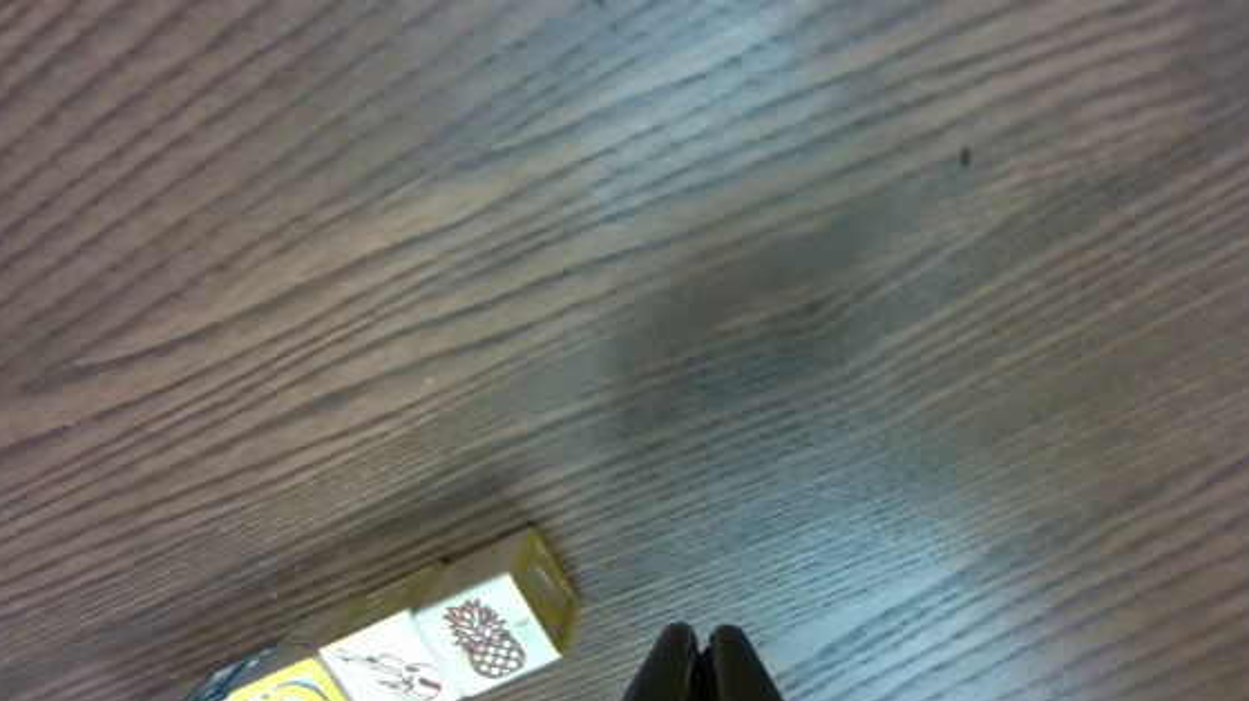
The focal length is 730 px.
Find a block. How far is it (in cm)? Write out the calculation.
Position in the image: (494, 617)
Endpoints: (432, 646), (565, 580)
Span in the image = sqrt((565 - 432)**2 + (646 - 580)**2) = 148 px
Physical span ~ 4.0 cm
Distance from the camera = focal length * physical span / span in the image = 730 * 4.0 / 148 = 19.7 cm
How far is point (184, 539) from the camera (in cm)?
21.8
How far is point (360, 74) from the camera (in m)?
0.18
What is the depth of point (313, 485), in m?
0.21
